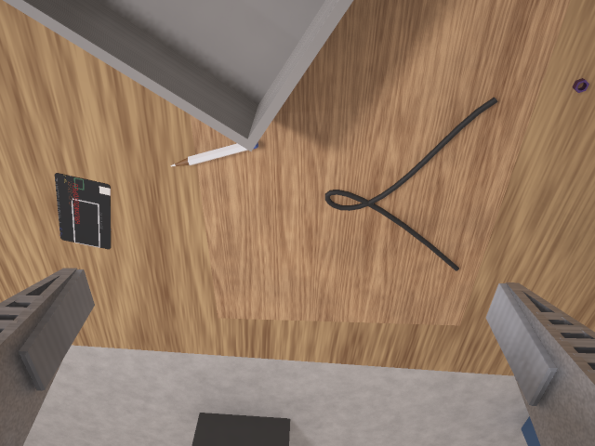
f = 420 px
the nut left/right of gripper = right
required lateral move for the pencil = left
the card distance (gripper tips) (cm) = 40
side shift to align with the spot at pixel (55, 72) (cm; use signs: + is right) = -21
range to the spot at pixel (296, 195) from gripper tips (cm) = 32
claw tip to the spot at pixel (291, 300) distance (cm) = 41
